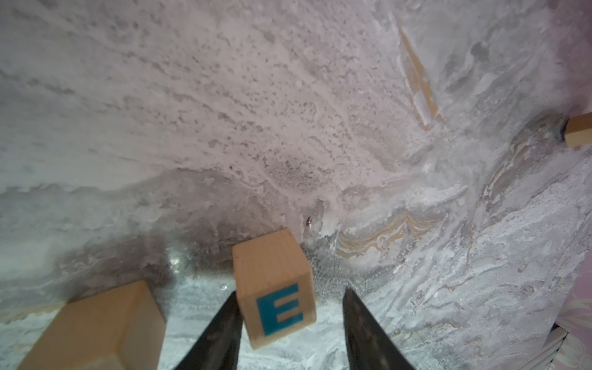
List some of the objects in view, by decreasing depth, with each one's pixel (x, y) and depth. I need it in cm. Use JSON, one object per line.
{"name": "wooden block", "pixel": [273, 274], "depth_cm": 7.9}
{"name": "wooden block", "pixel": [122, 328], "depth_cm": 7.0}

